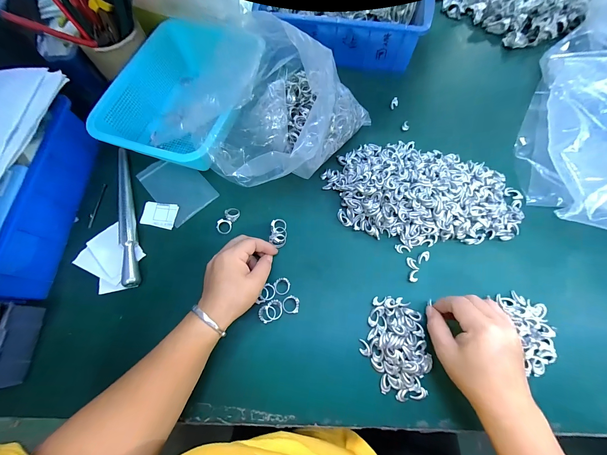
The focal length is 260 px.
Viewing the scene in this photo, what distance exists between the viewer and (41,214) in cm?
35.1

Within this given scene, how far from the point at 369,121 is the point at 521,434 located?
1.401 feet

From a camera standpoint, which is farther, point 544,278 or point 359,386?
point 544,278

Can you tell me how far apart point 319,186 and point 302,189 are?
0.086 feet

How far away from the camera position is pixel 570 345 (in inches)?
12.32

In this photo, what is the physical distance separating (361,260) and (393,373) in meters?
0.140

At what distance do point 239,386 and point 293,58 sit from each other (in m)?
0.439

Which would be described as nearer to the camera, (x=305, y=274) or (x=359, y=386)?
(x=359, y=386)

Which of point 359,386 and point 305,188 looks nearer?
point 359,386

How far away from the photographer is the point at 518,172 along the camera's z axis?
0.401m

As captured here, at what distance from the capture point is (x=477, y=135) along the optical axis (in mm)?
434

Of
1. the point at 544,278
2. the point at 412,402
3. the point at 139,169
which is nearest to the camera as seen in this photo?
the point at 412,402

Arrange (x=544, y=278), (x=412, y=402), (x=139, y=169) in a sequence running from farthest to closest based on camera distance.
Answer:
(x=139, y=169) > (x=544, y=278) > (x=412, y=402)

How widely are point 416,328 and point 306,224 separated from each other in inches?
7.90

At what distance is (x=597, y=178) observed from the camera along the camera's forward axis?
1.127 ft

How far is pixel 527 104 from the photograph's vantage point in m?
0.451

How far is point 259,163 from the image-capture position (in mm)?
278

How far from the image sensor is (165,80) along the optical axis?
434mm

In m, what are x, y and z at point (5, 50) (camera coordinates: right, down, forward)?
(-0.397, -0.236, 0.345)

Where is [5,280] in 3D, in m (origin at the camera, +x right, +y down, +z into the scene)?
(-0.362, 0.064, 0.314)

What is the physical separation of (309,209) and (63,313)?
372 millimetres

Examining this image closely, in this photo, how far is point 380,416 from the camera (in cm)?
29.6

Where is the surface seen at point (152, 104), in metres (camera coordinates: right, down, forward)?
(-0.247, -0.201, 0.423)
